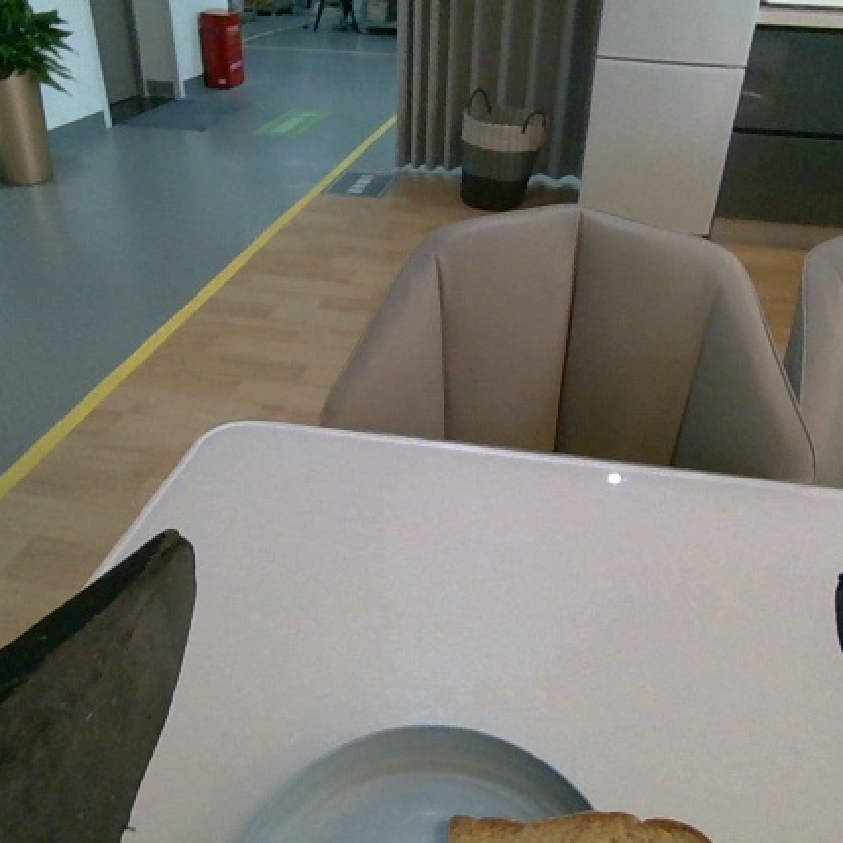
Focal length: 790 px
Camera-to-plate at (378, 800) range?
Answer:
43.4 cm
What is the lateral distance, with direction, from the gripper tips to the plate at (378, 800)?
Answer:
4.4 cm left
End effector frame, image vertical: up or down toward the plate at (378, 800)?
Answer:
down
